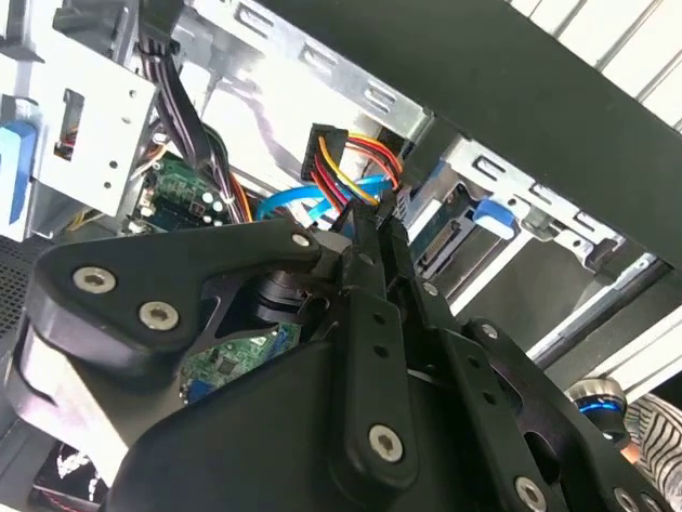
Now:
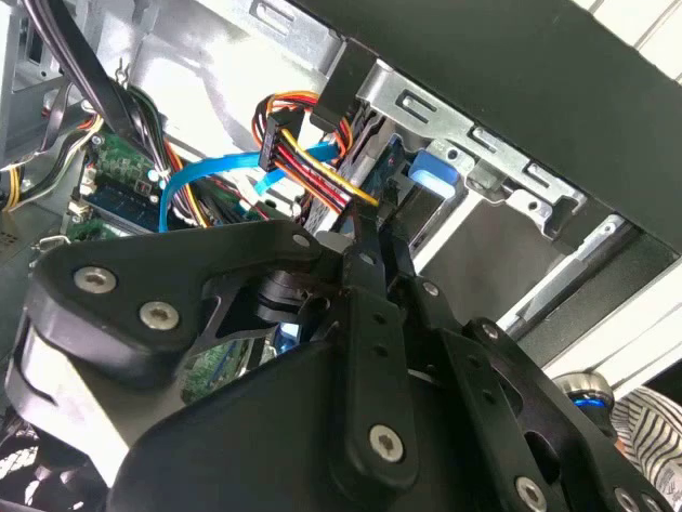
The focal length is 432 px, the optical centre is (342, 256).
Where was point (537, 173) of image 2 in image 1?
[585, 220]
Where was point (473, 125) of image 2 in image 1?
[534, 182]
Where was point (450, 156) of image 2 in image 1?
[510, 203]
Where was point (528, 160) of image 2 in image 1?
[578, 210]
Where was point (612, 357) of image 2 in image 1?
[624, 364]
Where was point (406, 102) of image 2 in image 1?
[480, 164]
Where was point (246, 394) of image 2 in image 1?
on the gripper
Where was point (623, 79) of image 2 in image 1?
[661, 150]
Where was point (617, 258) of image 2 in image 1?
[649, 289]
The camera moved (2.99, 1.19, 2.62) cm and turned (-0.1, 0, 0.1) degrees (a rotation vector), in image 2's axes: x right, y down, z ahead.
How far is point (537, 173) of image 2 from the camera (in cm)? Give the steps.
In image 1: (585, 220)
Lens distortion: small
Corrected for the turn = (585, 220) rotated by (0.1, 0, -0.1) degrees = (585, 219)
Disparity in x = 585 - 537 = 48 px
Pixels from centre = 585 - 342 = 243 px
Depth = (focal length × move right - pixels from centre × move ahead) / disparity = (432 × 2.99 - 243 × 2.62) / 48 = (1291.68 - 636.66) / 48 = 655.02 / 48 = 13.6 cm
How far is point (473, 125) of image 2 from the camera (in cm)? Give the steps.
In image 1: (534, 182)
Lens distortion: small
Corrected for the turn = (534, 182) rotated by (0.1, 0, -0.1) degrees = (534, 181)
Disparity in x = 534 - 473 = 61 px
Pixels from centre = 534 - 342 = 192 px
Depth = (focal length × move right - pixels from centre × move ahead) / disparity = (432 × 2.99 - 192 × 2.62) / 61 = (1291.68 - 503.04) / 61 = 788.64 / 61 = 12.9 cm
